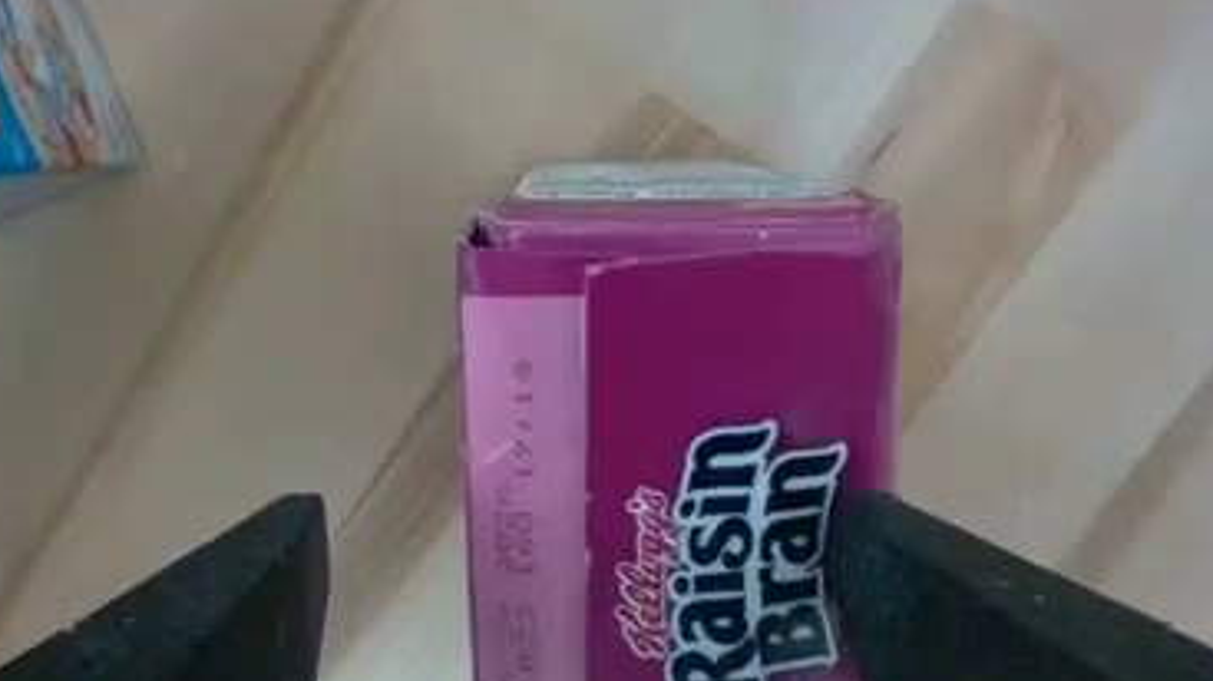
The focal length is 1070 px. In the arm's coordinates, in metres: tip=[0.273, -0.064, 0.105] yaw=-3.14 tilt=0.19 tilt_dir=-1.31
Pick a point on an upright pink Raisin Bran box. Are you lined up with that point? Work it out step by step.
Upright pink Raisin Bran box: at (695, 527)
Going straight down, the gripper lands at: (588, 540)
Gap right in the picture: about 0.010 m
Gap up in the picture: about 0.004 m
Picture right, in the arm's axes = (cos(yaw), sin(yaw)) = (cos(-3.14), sin(-3.14)) = (-1.000, -0.002)
Picture up, in the arm's axes = (-sin(yaw), cos(yaw)) = (0.002, -1.000)
Move = gap right * picture right + gap up * picture up = 0.010 * (-1.000, -0.002) + 0.004 * (0.002, -1.000) = (-0.010, -0.004) m
New position = tip + move = (0.273, -0.064) + (-0.010, -0.004) = (0.263, -0.068) m
Distance to move = sqrt((-0.010)^2 + (-0.004)^2) = 0.011 m
Lined up (within 0.02 m)? 0.011 < 0.02, so yes
